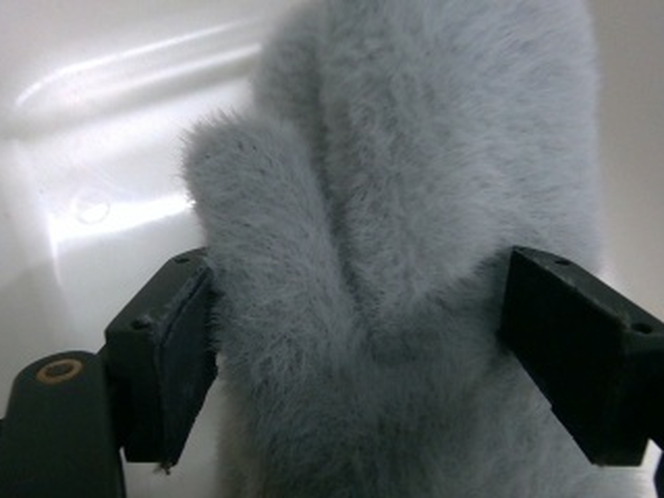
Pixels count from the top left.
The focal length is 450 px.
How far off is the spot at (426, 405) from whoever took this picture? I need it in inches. 3.6
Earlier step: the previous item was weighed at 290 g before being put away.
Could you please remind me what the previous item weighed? The previous item weighed 290 g.
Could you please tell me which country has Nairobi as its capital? Nairobi is the capital of Kenya.
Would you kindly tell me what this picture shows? A grey, fuzzy item that looks like a mitten lies between two black gripper jaws over a shiny white surface.
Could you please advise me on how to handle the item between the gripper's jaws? Grip it gently but securely, as it looks soft and will squash easily.
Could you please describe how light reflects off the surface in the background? Bright, glossy highlights on the left.
